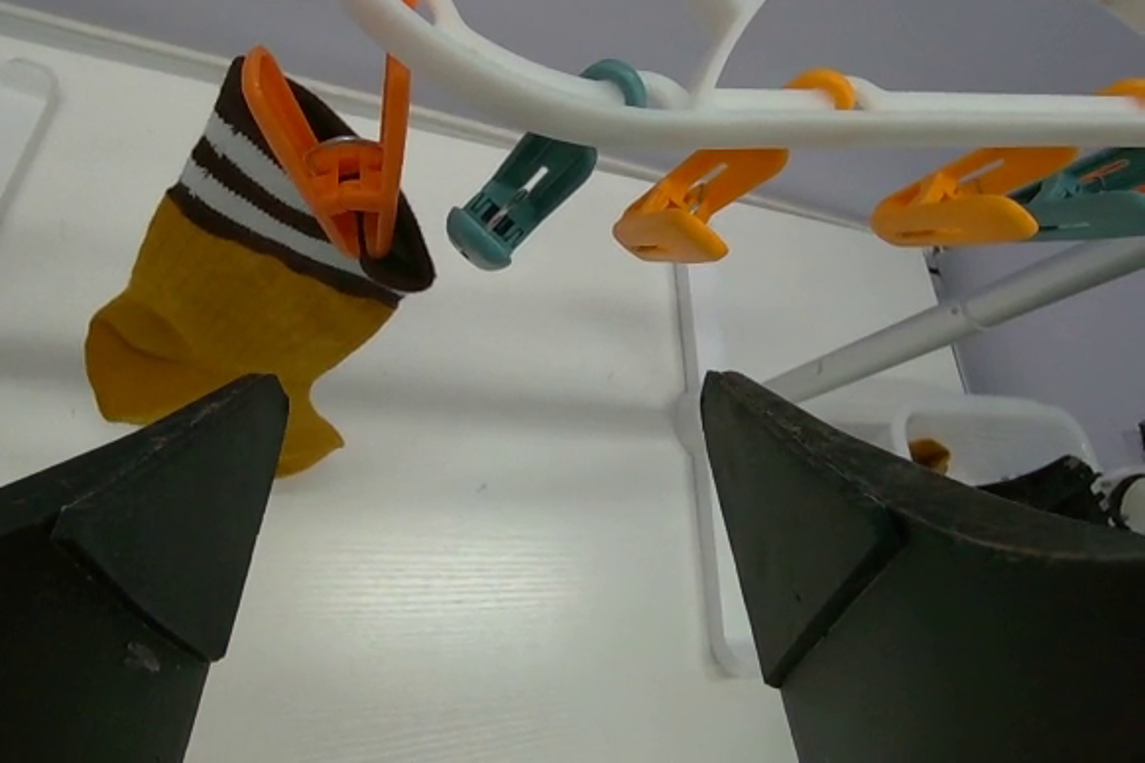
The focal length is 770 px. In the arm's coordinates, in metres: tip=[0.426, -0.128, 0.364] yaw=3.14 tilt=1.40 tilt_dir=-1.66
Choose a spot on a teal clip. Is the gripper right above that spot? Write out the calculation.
Teal clip: at (543, 172)
Where the gripper would land: (226, 594)
Error right in the image ≈ 0.006 m
Error up in the image ≈ 0.045 m
Image right, in the arm's axes = (cos(yaw), sin(yaw)) = (cos(3.14), sin(3.14)) = (-1.000, 0.002)
Image up, in the arm's axes = (-sin(yaw), cos(yaw)) = (-0.002, -1.000)
Move = error right × image right + error up × image up = 0.006 × (-1.000, 0.002) + 0.045 × (-0.002, -1.000) = (-0.006, -0.045) m
Goal = tip + move = (0.426, -0.128) + (-0.006, -0.045) = (0.420, -0.173) m
Distance to move = √((-0.006)² + (-0.045)²) = 0.045 m
Lined up (within 0.02 m)? 0.045 ≥ 0.02, so no
